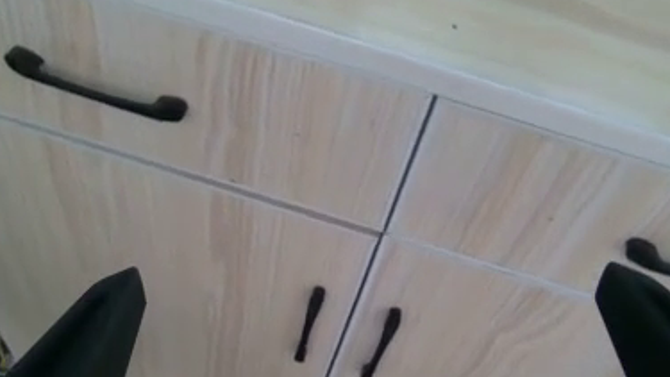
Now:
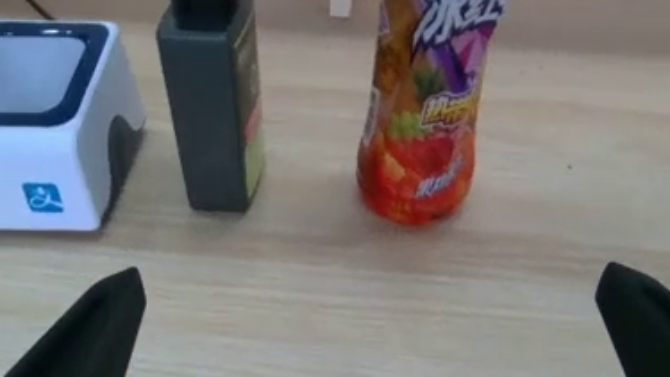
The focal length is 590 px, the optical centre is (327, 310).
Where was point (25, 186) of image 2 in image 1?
out of view
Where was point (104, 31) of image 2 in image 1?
out of view
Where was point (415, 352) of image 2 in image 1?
out of view
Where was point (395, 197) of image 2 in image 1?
out of view
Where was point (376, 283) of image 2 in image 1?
out of view
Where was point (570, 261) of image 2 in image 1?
out of view
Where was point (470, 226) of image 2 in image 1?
out of view
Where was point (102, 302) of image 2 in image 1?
on the gripper
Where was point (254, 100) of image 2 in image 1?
out of view
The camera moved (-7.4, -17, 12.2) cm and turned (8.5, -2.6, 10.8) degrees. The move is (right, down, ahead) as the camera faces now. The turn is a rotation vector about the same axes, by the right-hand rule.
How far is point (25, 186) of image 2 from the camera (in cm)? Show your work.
Same point in image 1: out of view, so can't triangulate
Estimated depth: about 29.6 cm
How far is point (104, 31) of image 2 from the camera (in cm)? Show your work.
Same point in image 1: out of view, so can't triangulate
Estimated depth: about 33.1 cm
